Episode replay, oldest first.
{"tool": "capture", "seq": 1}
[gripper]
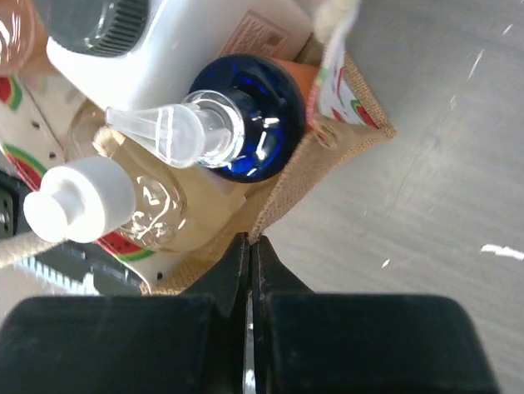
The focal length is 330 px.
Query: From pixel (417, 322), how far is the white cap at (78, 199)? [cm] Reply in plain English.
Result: I get 11.0 cm.
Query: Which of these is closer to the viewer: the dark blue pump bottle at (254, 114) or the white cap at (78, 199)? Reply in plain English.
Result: I'd say the white cap.
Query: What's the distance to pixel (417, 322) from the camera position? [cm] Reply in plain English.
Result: Around 3.3 cm.
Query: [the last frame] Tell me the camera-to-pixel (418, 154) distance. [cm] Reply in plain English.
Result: Looks like 25.7 cm.
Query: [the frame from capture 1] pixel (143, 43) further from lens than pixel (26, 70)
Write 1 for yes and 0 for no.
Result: 0
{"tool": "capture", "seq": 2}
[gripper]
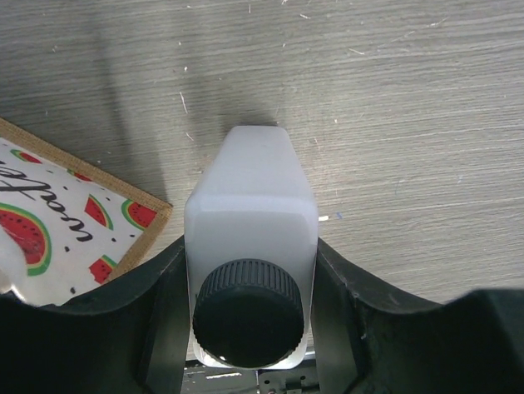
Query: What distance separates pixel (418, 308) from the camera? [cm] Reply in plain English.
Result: Looks like 6.7 cm.
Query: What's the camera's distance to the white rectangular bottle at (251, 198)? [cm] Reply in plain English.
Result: Depth: 11.0 cm.
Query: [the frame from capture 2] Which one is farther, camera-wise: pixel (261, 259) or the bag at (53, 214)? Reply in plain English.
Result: My answer is the bag at (53, 214).
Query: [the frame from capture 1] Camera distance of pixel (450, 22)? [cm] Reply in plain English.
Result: Maybe 22.1 cm.
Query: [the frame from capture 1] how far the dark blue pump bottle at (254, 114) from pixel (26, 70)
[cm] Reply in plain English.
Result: 13.8 cm or so.
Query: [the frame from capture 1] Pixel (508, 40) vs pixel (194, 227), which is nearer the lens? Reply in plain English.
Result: Looks like pixel (194, 227).
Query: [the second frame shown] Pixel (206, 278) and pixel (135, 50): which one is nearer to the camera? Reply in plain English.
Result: It's pixel (206, 278).
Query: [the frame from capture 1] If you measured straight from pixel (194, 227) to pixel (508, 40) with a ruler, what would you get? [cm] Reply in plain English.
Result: It comes to 23.5 cm.
